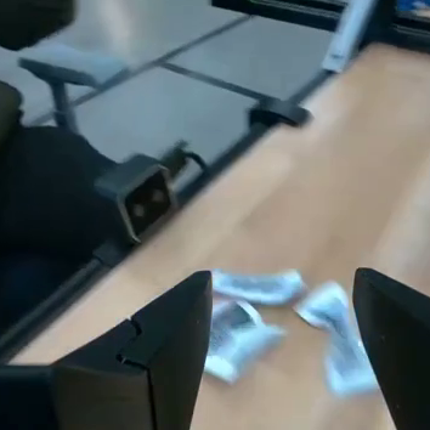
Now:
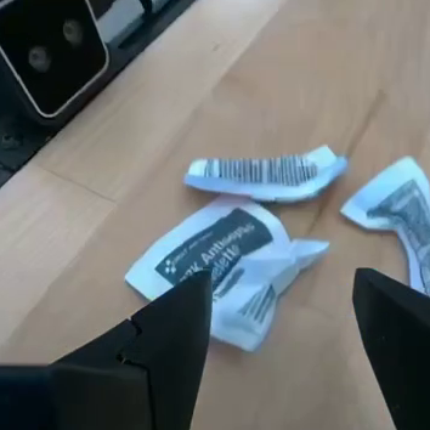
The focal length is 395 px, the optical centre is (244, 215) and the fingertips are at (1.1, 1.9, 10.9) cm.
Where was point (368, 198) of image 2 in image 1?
[313, 305]
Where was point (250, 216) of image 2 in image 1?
[243, 310]
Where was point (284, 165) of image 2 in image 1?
[268, 281]
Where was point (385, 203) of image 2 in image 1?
[323, 309]
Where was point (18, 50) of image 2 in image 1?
[130, 207]
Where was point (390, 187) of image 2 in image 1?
[325, 300]
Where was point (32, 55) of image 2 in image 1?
[136, 208]
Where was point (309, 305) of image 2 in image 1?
[275, 366]
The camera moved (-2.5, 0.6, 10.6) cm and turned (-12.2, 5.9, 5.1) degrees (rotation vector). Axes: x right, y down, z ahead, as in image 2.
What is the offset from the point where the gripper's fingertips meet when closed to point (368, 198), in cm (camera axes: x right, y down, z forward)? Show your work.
In image 1: (313, 305)
Lens distortion: small
Corrected for the turn = (313, 305) rotated by (12.2, -5.9, -5.1) degrees = (274, 214)
Shift in x = 274 - 368 = -94 px
Pixels from centre = 274 - 244 = 30 px
Depth = (focal length * move right - pixels from centre * move ahead) / shift = (395 * (-2.5) - 30 * 10.6) / (-94) = (-987.5 - 318) / (-94) = -1305.5 / (-94) = 13.9 cm
Right of the camera = (x - centre x) * depth / focal length = (368 - 244) * 13.9 / 395 = 4.4 cm
Down from the camera = (y - centre y) * depth / focal length = (198 - 215) * 13.9 / 395 = -0.6 cm
Offset = (right, down, depth) - fingertips = (4.4, -0.6, 13.9) - (1.1, 1.9, 10.9) = (3.3, -2.5, 3.0) cm
Between the fingers? no
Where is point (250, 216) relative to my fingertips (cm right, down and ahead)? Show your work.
In image 1: (243, 310)
Lens distortion: small
Corrected for the turn = (243, 310) rotated by (12.2, -5.9, -5.1) degrees = (207, 226)
Shift in x = 207 - 250 = -43 px
Pixels from centre = 207 - 244 = -37 px
Depth = (focal length * move right - pixels from centre * move ahead) / shift = (395 * (-2.5) - (-37) * 10.6) / (-43) = (-987.5 - (-392.2)) / (-43) = -595.3 / (-43) = 13.8 cm
Right of the camera = (x - centre x) * depth / focal length = (250 - 244) * 13.8 / 395 = 0.2 cm
Down from the camera = (y - centre y) * depth / focal length = (216 - 215) * 13.8 / 395 = 0.0 cm
Offset = (right, down, depth) - fingertips = (0.2, 0.0, 13.8) - (1.1, 1.9, 10.9) = (-0.9, -1.9, 2.9) cm
Between the fingers? no
